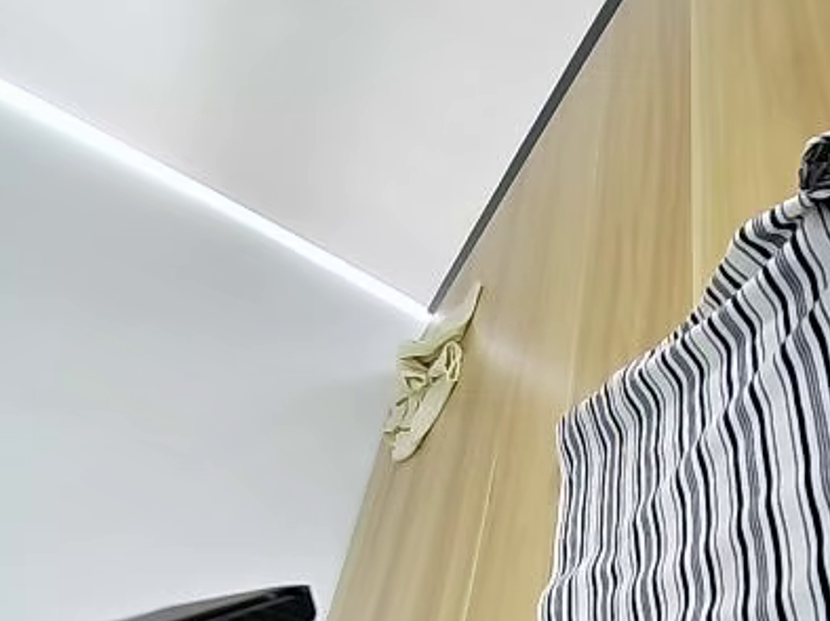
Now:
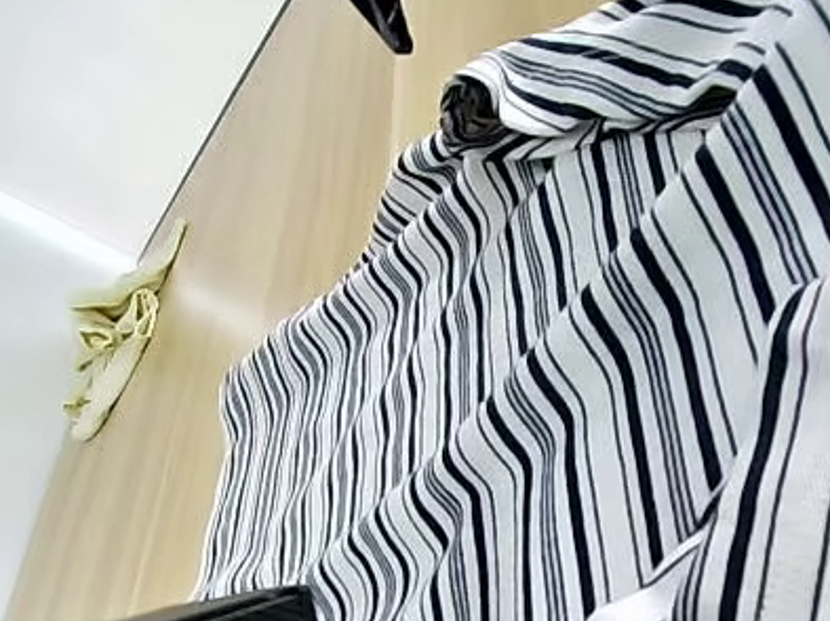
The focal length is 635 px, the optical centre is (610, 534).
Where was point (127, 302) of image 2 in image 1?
[438, 351]
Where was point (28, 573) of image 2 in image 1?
[357, 561]
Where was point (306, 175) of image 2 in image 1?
[604, 255]
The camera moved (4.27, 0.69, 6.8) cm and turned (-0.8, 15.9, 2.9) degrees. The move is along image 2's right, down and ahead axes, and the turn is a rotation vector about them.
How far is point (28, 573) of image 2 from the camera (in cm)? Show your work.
Match in image 1: (357, 561)
Lens distortion: small
With the camera's turn undone = (357, 561) rotated by (0.8, -15.9, -2.9) degrees = (123, 576)
Disparity in x = 123 - 28 = 95 px
Pixels from centre = 123 - 610 = -487 px
Depth = (focal length * move right - pixels from centre * move ahead) / disparity = (635 * 4.27 - (-487) * 6.8) / 95 = (2711.45 - (-3311.6)) / 95 = 6023.05 / 95 = 63.4 cm
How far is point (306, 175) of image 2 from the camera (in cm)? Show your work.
Match in image 1: (604, 255)
Lens distortion: small
With the camera's turn undone = (604, 255) rotated by (0.8, -15.9, -2.9) degrees = (407, 236)
Disparity in x = 407 - 306 = 101 px
Pixels from centre = 407 - 610 = -203 px
Depth = (focal length * move right - pixels from centre * move ahead) / disparity = (635 * 4.27 - (-203) * 6.8) / 101 = (2711.45 - (-1380.4)) / 101 = 4091.85 / 101 = 40.5 cm
